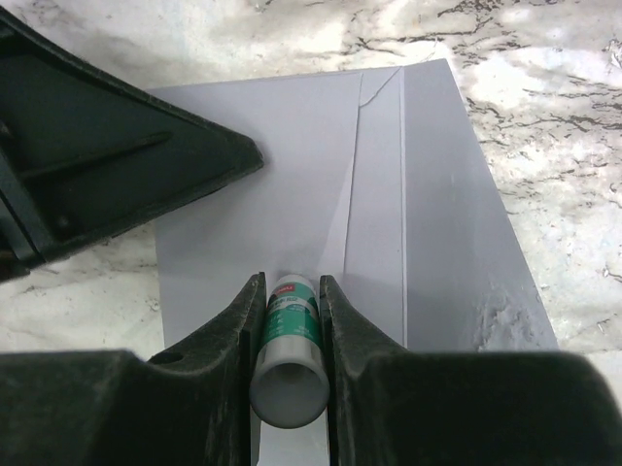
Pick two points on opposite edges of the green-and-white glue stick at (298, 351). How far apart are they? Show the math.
True size ≈ 1.6 cm
Edge pixels: (259, 351), (322, 351)
Size in the image = 322 − 259 = 63 px
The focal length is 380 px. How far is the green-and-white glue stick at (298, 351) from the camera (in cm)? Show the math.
Distance = focal length × true size / size in the image = 380 × 1.6 / 63 = 9.7 cm
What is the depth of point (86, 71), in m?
0.117
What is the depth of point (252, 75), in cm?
15.8
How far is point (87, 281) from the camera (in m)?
0.183
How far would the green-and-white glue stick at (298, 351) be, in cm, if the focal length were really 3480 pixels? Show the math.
Distance = focal length × true size / size in the image = 3480 × 1.6 / 63 = 88.4 cm
